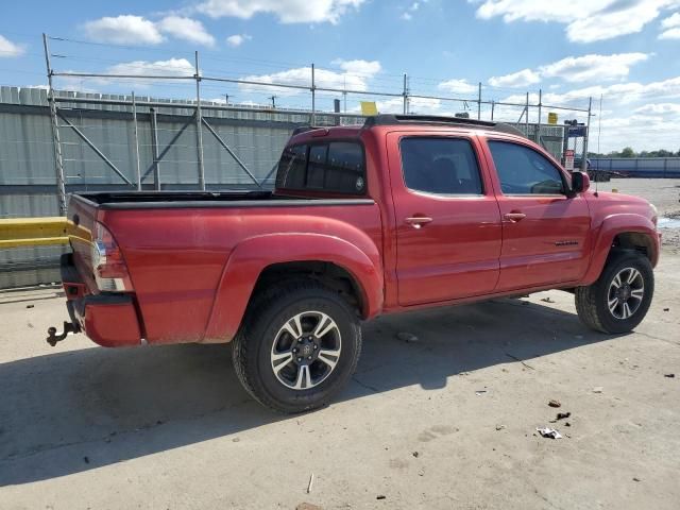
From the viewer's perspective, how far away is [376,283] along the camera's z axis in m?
3.79

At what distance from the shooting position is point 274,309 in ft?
11.3

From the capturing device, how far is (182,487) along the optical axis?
2.85 m

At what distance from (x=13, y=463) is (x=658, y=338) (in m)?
5.50

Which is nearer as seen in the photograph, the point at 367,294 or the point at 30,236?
the point at 367,294

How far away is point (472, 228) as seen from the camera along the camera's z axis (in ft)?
13.9

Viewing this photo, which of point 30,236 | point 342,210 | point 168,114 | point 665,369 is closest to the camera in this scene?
point 342,210

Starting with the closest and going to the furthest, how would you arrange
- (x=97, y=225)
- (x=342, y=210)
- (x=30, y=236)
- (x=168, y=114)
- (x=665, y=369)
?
(x=97, y=225), (x=342, y=210), (x=665, y=369), (x=30, y=236), (x=168, y=114)

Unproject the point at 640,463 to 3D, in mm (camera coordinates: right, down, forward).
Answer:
(1719, 1196, 3074)

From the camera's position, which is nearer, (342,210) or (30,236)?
(342,210)

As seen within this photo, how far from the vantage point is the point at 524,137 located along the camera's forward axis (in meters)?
4.81

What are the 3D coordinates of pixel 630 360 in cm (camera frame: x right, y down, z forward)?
(254, 92, 469)

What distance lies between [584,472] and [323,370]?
5.60 feet

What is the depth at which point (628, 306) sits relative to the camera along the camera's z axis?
5.41m

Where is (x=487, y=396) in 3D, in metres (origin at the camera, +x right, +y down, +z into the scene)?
(1.08, 1.04, 3.95)

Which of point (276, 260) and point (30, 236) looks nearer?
point (276, 260)

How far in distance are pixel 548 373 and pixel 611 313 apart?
1389 millimetres

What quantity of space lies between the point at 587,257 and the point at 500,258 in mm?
1107

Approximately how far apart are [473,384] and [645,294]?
2.52 meters

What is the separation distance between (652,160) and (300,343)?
2827 inches

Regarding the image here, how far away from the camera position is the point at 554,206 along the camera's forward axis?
4.78m

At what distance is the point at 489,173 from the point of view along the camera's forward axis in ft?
14.7

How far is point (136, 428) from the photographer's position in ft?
11.4
